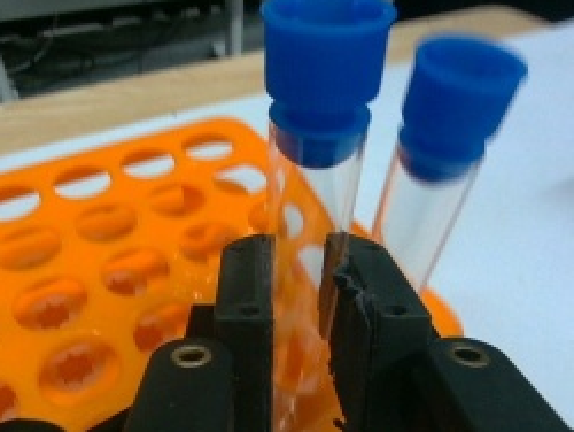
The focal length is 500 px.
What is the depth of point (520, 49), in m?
0.376
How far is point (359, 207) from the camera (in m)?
0.232
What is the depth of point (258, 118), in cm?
28.8
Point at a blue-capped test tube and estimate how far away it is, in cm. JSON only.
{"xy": [467, 74], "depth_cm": 7.4}
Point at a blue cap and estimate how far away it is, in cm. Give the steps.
Position in the image: (329, 26)
Endpoints: (267, 78), (379, 78)
Size in pixels = 379 − 267 = 112 px
Physical size ≈ 1.2 cm
Depth = focal length × physical size ÷ size in pixels = 500 × 1.2 ÷ 112 = 5.4 cm
